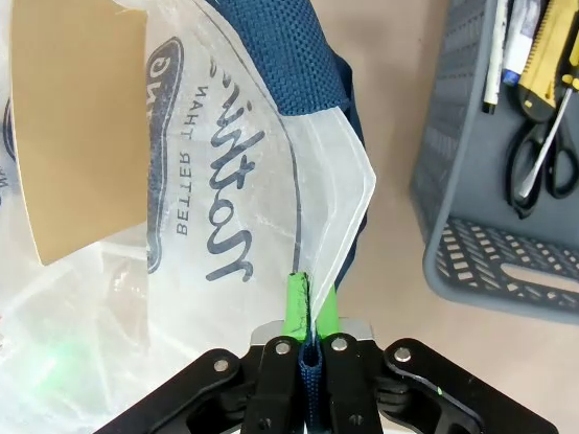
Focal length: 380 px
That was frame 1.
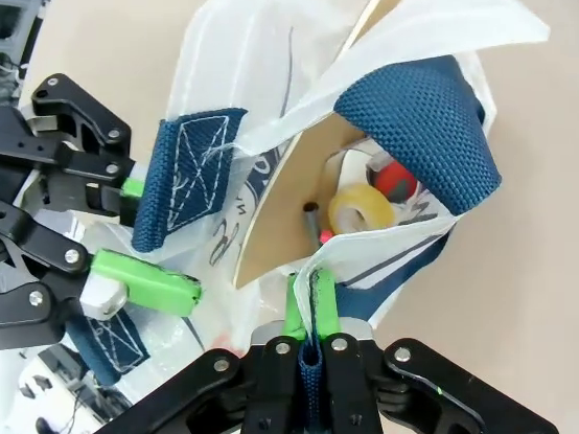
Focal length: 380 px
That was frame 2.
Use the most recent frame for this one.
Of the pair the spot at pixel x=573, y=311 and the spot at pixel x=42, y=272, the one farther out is the spot at pixel x=573, y=311.
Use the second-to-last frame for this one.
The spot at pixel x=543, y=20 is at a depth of 229 millimetres.
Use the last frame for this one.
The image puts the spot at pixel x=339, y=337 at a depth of 108 millimetres.
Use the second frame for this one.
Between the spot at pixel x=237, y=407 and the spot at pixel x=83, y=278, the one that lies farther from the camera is the spot at pixel x=83, y=278.
